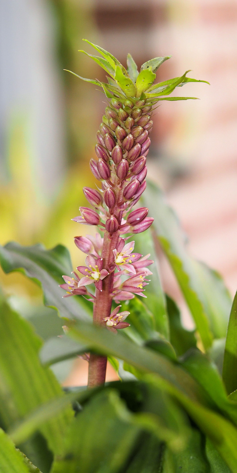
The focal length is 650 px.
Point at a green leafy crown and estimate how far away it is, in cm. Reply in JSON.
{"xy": [134, 77], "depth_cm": 41.0}
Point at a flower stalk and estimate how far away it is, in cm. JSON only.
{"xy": [118, 195], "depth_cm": 41.8}
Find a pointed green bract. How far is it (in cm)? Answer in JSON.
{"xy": [125, 83], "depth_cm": 38.8}
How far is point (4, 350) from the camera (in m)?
0.483
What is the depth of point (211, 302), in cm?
62.3
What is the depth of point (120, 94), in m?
0.408
